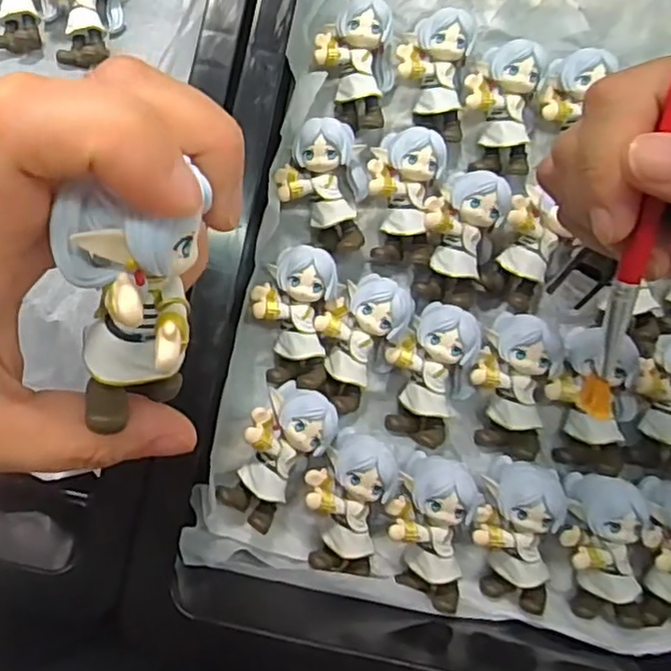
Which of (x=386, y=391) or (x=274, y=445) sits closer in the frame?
(x=274, y=445)

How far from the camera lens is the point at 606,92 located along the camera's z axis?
18.3 cm

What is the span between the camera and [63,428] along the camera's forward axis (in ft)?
0.46

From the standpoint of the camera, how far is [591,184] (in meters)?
0.19

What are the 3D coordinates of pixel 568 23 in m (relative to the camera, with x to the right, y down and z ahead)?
(0.115, -0.164, 0.346)

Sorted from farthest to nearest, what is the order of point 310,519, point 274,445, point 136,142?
point 310,519, point 274,445, point 136,142

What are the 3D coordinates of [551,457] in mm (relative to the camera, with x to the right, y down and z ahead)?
(93, 52, 340)

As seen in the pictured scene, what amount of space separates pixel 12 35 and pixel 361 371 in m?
0.24

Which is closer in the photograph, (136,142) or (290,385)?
(136,142)

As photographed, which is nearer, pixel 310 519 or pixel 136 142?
pixel 136 142

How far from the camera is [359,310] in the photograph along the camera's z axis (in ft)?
0.98

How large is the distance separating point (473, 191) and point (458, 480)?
12.5cm

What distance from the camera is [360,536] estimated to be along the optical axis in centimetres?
29.9

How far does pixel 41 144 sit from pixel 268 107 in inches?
6.57

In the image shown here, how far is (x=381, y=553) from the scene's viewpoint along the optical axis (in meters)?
0.32

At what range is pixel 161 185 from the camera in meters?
0.10

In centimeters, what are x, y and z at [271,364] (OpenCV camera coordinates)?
(-3.4, 1.2, 30.8)

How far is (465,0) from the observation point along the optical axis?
13.11 inches

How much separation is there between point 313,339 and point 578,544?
0.459 feet

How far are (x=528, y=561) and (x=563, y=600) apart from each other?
0.130ft

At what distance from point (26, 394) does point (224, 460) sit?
0.17 meters

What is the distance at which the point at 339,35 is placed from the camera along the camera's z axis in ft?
0.98

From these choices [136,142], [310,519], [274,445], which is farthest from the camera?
[310,519]
